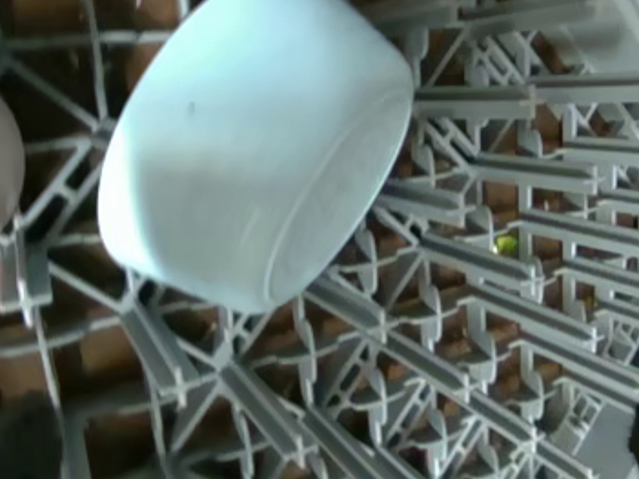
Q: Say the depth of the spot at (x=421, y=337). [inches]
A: I'd estimate 12.7 inches.
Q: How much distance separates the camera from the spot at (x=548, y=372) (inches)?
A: 14.5 inches from the camera.
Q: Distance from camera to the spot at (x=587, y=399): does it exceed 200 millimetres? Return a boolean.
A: true
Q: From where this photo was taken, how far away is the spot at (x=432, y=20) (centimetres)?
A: Close to 22.2 centimetres.
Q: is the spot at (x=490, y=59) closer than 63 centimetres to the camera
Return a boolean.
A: true
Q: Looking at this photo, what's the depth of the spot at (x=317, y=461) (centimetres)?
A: Maybe 30.7 centimetres.
